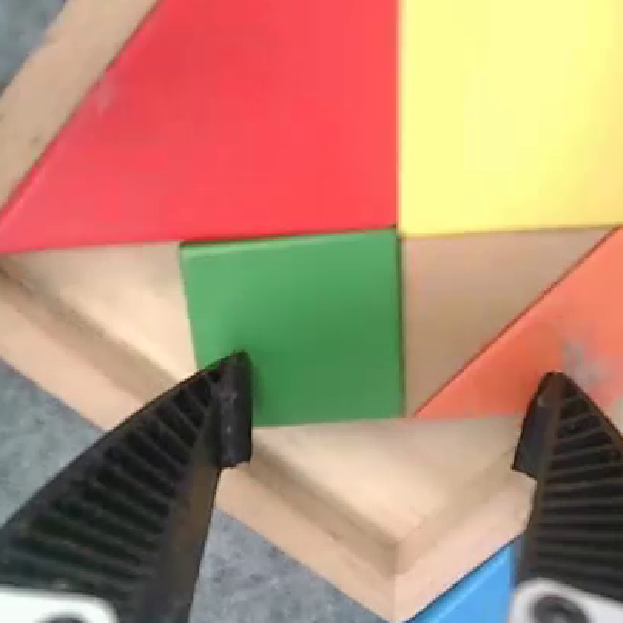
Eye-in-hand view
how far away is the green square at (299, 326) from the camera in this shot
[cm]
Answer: The green square at (299, 326) sits about 12.8 cm away.
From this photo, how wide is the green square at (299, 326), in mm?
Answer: 38 mm, roughly.
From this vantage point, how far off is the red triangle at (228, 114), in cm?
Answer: Roughly 11.2 cm.
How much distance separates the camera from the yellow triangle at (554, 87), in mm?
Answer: Looks like 110 mm.
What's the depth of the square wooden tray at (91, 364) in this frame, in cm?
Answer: Somewhere near 12.8 cm.
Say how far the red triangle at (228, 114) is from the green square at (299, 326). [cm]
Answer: Straight line: 4.0 cm.
